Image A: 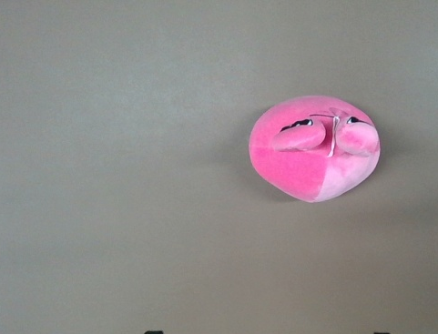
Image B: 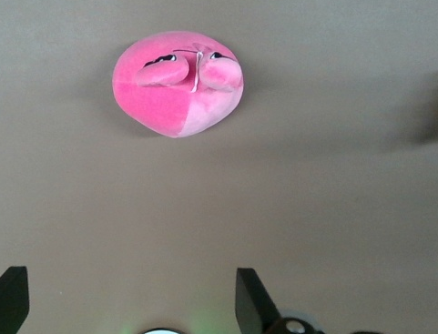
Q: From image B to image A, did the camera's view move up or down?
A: Up.
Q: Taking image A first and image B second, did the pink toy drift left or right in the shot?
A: Left.
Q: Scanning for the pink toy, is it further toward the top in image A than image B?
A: No.
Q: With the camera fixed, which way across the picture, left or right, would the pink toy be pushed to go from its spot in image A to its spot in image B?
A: Left.
